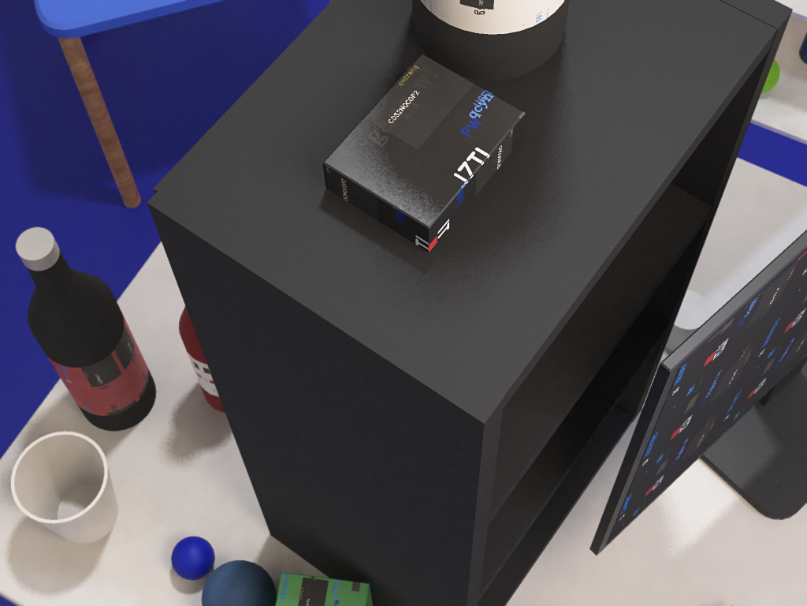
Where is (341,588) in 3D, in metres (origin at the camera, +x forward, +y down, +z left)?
(1.055, 0.235, 0.051)

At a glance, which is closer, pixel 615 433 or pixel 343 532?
pixel 343 532

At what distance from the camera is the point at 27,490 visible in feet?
3.781

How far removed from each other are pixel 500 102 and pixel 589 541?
627 millimetres

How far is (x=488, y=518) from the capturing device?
793 mm

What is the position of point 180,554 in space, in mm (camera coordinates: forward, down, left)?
(1158, 227, 202)

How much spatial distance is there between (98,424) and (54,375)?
29.90 inches

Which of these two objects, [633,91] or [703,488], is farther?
[703,488]

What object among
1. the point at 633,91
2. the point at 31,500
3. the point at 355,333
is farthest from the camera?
the point at 31,500

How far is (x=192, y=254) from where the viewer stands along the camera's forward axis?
27.54 inches

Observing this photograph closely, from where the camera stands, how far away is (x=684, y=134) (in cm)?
69.4

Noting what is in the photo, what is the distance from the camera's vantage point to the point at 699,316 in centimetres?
124.4

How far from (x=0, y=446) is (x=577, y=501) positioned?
41.01 inches

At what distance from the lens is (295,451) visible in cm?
89.5

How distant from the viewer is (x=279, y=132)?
2.297 feet

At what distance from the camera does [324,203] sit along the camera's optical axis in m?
0.679

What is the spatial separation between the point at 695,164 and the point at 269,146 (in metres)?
0.323

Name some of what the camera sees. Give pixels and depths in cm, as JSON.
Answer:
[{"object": "box", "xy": [424, 151], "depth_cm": 66.2}, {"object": "bottle", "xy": [85, 337], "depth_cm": 108.7}]
